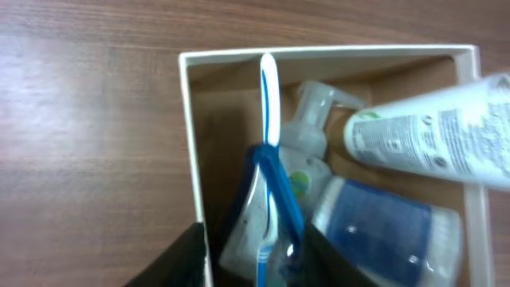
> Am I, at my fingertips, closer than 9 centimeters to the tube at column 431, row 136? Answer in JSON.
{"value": false}
